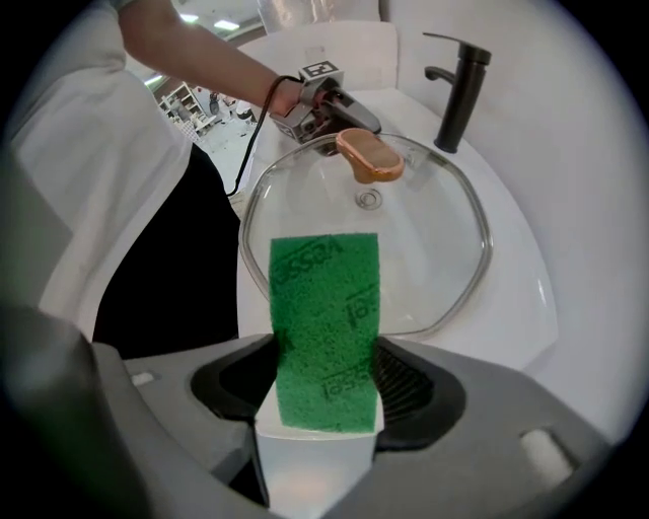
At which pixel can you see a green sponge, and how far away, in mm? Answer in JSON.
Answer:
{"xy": [325, 315], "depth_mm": 90}

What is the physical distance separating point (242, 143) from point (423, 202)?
11.377 ft

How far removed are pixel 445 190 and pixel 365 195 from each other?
11.9 centimetres

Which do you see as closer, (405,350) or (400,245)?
(405,350)

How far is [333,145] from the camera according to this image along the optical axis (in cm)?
22.1

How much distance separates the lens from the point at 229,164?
6.771 feet

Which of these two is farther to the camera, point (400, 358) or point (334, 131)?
point (334, 131)

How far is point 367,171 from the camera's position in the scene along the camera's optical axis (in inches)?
4.16

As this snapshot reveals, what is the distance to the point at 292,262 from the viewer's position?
0.097 meters

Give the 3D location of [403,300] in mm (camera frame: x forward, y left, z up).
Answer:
(145, -81, -41)

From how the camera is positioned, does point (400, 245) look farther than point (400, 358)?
Yes

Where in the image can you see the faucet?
(458, 86)

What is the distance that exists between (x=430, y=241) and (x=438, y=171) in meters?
0.126

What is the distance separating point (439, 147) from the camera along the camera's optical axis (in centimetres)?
19.1

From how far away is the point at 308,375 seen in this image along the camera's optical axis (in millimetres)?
84

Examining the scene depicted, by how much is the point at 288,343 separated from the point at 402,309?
115 millimetres

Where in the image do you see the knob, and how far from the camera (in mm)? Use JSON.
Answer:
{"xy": [370, 155], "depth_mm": 106}

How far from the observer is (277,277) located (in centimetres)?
9.5

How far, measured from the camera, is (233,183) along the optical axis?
181.5 cm

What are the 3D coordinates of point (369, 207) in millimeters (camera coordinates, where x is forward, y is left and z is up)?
(181, -56, 67)
